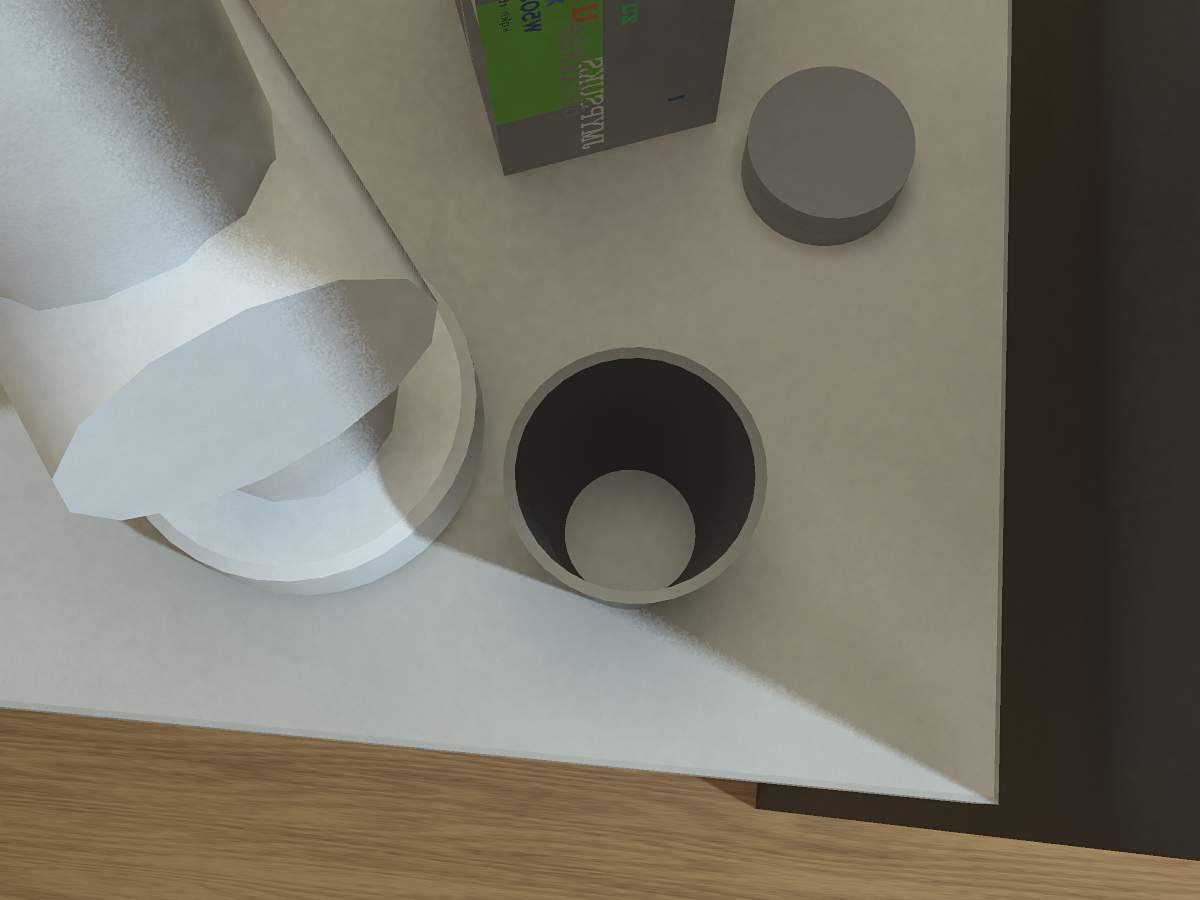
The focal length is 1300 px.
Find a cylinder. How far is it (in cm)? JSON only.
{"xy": [827, 155], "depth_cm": 42.0}
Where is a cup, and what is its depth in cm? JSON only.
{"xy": [635, 476], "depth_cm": 41.2}
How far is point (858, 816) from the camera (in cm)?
72.6
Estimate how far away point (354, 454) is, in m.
0.365
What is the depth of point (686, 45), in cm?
39.5
